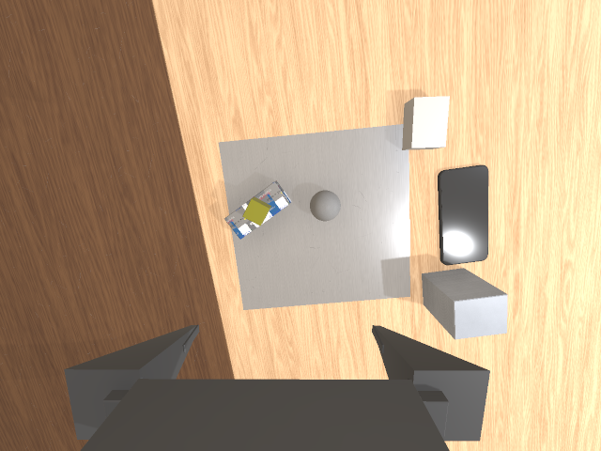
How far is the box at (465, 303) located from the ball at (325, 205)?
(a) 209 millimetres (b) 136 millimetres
a
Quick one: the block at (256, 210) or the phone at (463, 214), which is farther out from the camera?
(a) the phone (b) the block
a
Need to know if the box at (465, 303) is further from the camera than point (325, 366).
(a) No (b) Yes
a
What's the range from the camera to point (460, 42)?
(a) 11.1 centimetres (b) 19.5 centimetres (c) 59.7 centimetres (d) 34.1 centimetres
d
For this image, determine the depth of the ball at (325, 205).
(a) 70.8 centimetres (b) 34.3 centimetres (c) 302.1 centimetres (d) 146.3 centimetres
b
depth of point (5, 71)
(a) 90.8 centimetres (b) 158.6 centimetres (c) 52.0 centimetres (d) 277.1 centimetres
a
